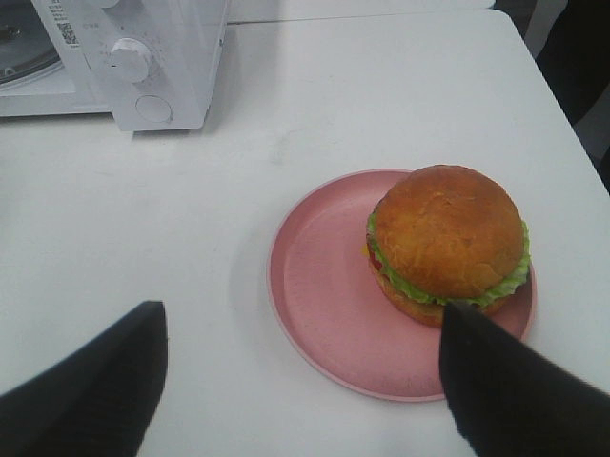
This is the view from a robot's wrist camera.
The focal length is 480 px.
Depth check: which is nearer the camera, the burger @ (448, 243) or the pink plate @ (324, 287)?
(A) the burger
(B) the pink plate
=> (A) the burger
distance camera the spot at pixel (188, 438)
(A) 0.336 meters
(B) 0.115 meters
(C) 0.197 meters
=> (A) 0.336 meters
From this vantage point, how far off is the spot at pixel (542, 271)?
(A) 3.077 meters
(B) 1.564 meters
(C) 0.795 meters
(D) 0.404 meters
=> (D) 0.404 meters
